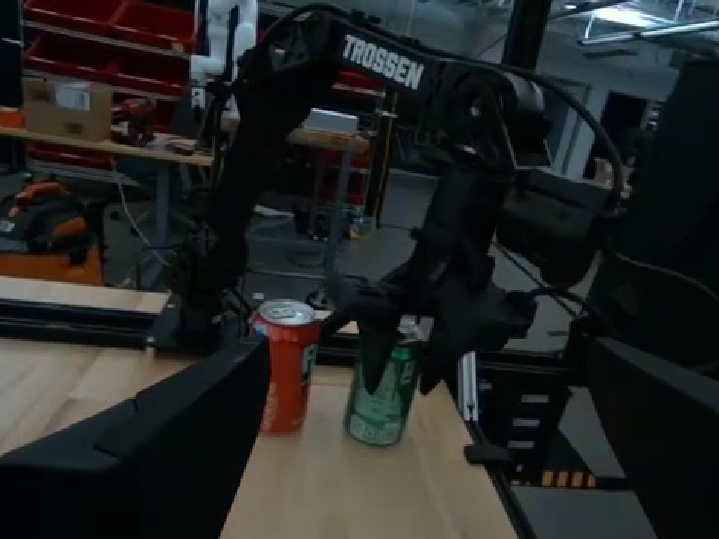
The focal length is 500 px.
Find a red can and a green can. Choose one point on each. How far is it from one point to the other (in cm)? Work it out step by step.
Red can: pixel (286, 319), depth ≈ 46.4 cm
Green can: pixel (377, 409), depth ≈ 48.5 cm
Gap in the image plane ≈ 12.4 cm
Depth gap = 48.5 − 46.4 = 2.1 cm
Distance = √(gap in the image plane² + depth gap²) = √(12.4² + 2.1²) = 12.6 cm
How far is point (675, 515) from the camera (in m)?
0.08
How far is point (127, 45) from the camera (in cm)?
378.7
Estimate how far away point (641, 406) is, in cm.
8.8
